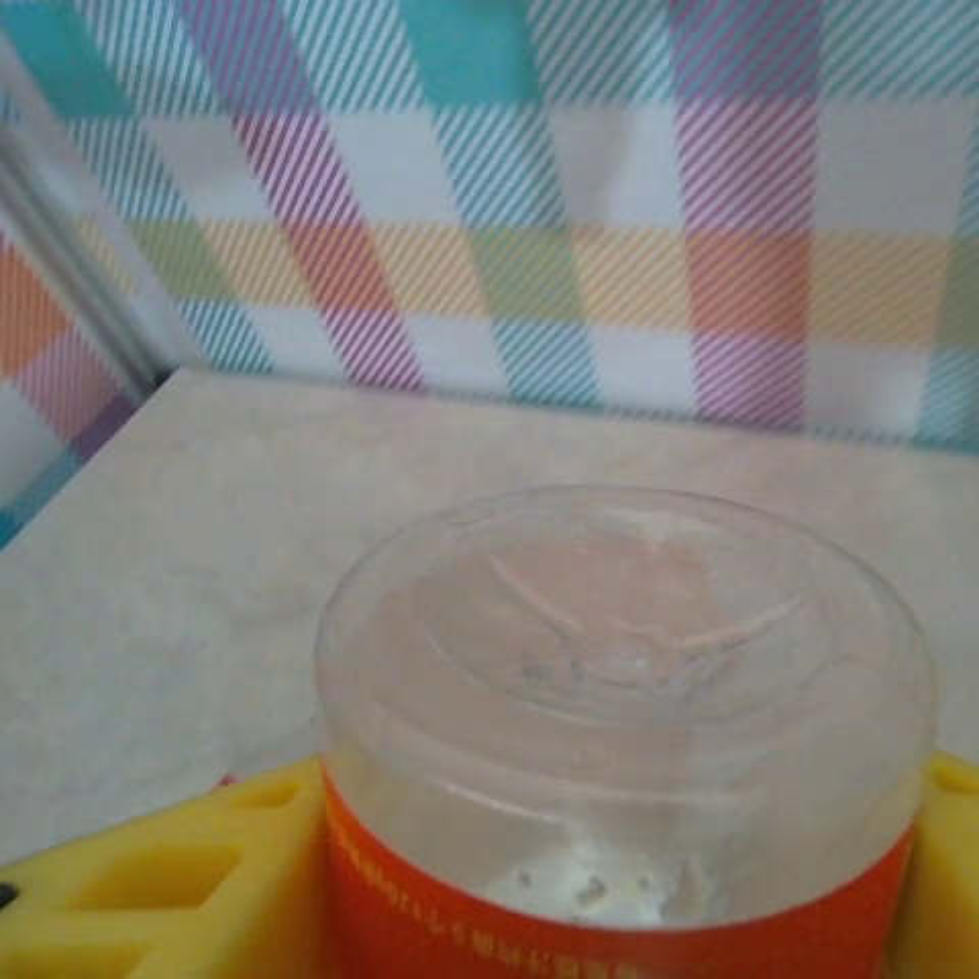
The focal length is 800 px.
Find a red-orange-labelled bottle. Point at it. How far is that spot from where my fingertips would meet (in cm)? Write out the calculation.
Where the fingertips would meet: at (607, 794), depth: about 9.3 cm
Red-orange-labelled bottle: at (710, 698), depth: about 7.9 cm
Forward = object depth - fingertip depth = 7.9 - 9.3 = -1.4 cm
Right of the fingertips: about 1.0 cm
Down from the fingertips: about -1.5 cm
Distance = sqrt(forward^2 + right^2 + down^2) = sqrt((-1.4)^2 + 1.0^2 + (-1.5)^2) = 2.3 cm
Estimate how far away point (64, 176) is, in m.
0.705
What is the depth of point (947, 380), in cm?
58.3
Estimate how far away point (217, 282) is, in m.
0.746
